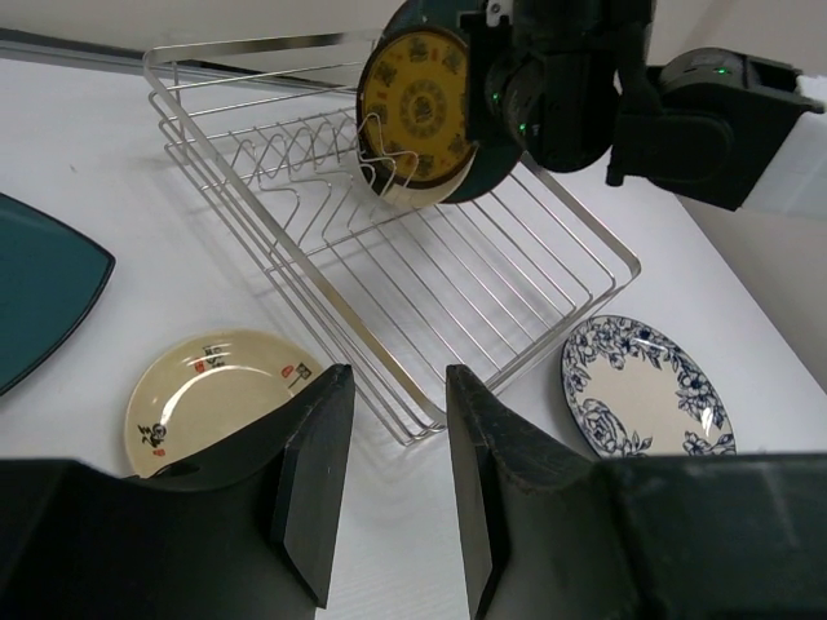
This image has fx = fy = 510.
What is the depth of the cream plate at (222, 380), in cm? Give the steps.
Real size ~ 13.4 cm
Opposite edges: (125, 433), (289, 342)
Size in the image = sqrt((289 - 125)**2 + (433 - 342)**2) = 188 px
Distance from the camera = focal length * real size / size in the image = 510 * 13.4 / 188 = 36.4 cm
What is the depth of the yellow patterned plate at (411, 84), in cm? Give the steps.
Real size ~ 14.9 cm
Opposite edges: (407, 28), (420, 189)
Size in the image = sqrt((420 - 407)**2 + (189 - 28)**2) = 162 px
Distance from the camera = focal length * real size / size in the image = 510 * 14.9 / 162 = 46.9 cm
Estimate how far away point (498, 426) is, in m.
0.093
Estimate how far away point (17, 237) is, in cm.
37.5
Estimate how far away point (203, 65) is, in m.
0.602
